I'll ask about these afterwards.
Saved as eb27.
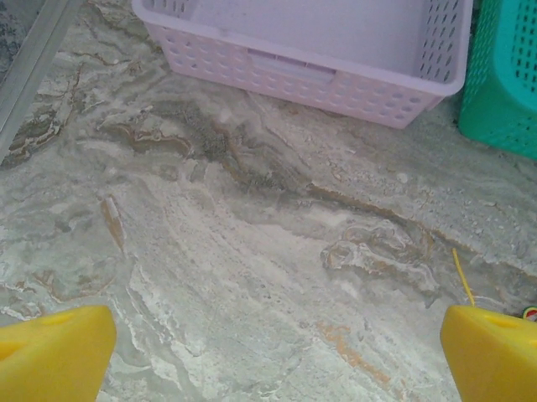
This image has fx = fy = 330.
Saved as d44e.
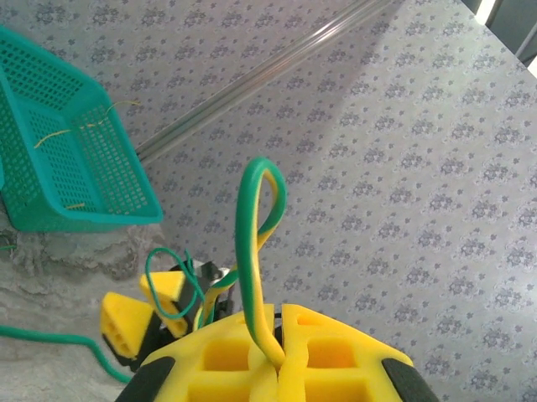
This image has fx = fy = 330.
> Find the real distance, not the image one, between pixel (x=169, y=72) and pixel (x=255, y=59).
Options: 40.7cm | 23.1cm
23.1cm
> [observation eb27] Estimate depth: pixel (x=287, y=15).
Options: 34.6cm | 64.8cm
34.6cm
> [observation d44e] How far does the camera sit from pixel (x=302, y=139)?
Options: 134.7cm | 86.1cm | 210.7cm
86.1cm
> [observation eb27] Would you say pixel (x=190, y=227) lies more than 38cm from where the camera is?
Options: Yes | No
No
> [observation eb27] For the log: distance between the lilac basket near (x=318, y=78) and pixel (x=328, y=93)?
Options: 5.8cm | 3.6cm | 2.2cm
2.2cm
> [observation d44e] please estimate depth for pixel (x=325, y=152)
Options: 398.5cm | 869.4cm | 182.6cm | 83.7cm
83.7cm
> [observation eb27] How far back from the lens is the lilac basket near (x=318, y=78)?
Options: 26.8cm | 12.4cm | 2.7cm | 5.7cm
26.8cm
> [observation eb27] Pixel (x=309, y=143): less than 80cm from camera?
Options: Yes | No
Yes
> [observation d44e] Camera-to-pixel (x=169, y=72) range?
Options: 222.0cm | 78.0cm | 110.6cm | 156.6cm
78.0cm
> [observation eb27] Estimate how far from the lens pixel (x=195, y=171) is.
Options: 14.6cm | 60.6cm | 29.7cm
29.7cm
